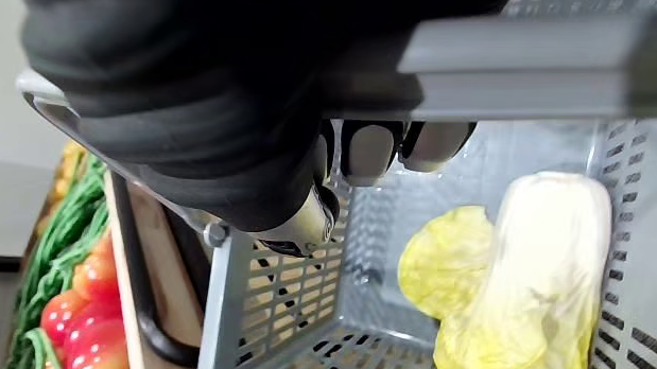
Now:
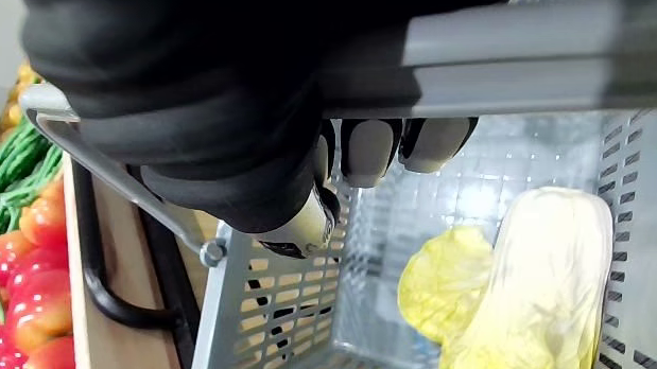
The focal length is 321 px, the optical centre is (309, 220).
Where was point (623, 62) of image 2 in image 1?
on the gripper
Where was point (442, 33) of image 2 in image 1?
moved
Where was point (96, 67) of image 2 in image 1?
on the gripper
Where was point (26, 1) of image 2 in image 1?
on the gripper
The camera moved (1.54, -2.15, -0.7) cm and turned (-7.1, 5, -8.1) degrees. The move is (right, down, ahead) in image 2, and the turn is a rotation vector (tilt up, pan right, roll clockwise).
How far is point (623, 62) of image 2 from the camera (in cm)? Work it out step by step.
Same point in image 1: it moves with the camera, so can't triangulate
Estimated depth ~ 4.9 cm
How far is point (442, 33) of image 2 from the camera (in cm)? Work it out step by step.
Same point in image 1: it moved, so can't triangulate
Estimated depth ~ 5.6 cm
